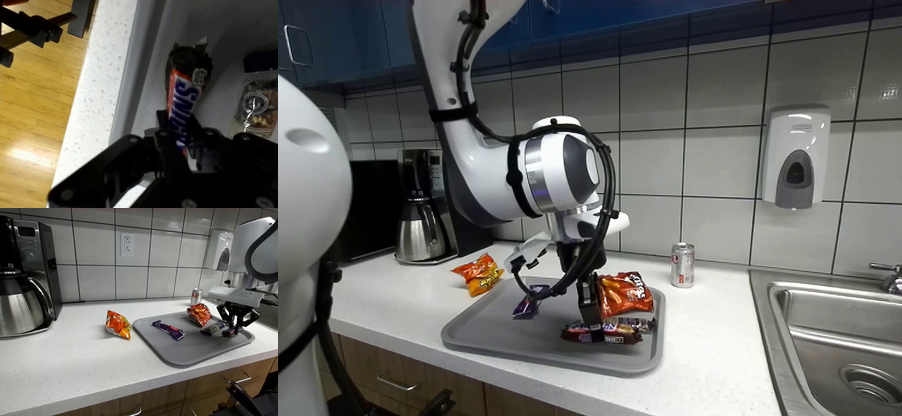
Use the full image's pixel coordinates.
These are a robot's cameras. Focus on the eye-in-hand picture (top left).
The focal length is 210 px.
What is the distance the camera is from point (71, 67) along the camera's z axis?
1142 mm

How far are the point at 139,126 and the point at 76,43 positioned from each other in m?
0.972

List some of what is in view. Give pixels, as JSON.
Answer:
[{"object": "clear-wrapped nut bar", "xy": [263, 101]}]

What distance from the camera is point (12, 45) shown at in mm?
218

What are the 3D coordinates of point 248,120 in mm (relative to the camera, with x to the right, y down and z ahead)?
(96, 14, 188)

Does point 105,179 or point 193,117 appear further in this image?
point 193,117

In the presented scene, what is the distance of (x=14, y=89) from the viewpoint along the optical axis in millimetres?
1219

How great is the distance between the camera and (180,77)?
0.130 meters

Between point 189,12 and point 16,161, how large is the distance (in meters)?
1.729

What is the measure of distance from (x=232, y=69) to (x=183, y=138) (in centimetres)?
7.9

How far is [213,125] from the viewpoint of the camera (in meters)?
0.211

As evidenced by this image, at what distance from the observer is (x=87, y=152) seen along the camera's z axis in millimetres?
240

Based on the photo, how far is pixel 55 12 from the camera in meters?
0.995

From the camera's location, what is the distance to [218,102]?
0.198m

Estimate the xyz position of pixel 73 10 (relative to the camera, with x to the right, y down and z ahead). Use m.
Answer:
(-0.291, -0.415, 0.928)

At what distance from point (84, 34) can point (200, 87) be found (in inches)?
40.35

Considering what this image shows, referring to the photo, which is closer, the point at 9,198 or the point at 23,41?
the point at 23,41
